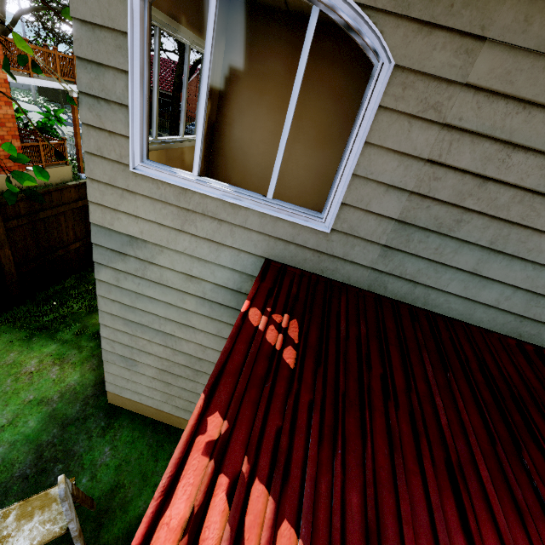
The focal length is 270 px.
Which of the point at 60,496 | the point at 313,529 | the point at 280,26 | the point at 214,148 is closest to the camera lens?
the point at 313,529

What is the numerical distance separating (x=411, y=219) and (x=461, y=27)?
126cm

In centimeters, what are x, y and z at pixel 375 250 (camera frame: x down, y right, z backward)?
(-20, 97, -254)

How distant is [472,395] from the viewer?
205 centimetres

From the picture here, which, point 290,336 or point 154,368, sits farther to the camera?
point 154,368

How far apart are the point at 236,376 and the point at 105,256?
2.42m

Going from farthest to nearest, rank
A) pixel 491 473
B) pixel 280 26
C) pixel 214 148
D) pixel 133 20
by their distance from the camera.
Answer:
pixel 214 148
pixel 280 26
pixel 133 20
pixel 491 473

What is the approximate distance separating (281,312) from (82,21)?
2.81 m

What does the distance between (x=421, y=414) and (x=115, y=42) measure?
3609mm

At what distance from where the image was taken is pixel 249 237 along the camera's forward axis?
2.73 metres

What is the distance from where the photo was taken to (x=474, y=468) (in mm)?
1633

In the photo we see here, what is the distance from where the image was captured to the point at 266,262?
276cm

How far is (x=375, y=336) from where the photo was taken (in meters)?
2.30

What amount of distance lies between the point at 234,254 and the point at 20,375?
4.82 metres

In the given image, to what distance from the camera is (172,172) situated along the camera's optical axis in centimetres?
256

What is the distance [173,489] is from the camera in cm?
126

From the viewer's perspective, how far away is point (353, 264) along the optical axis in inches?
104

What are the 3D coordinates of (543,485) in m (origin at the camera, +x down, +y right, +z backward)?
(1.27, 1.62, -1.63)

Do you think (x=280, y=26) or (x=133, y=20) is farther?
(x=280, y=26)

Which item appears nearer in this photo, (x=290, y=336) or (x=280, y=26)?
(x=290, y=336)

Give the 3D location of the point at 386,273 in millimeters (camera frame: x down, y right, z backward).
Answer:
(12, 1098, -2631)

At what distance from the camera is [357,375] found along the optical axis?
1.96 m

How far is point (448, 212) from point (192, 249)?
7.94 feet
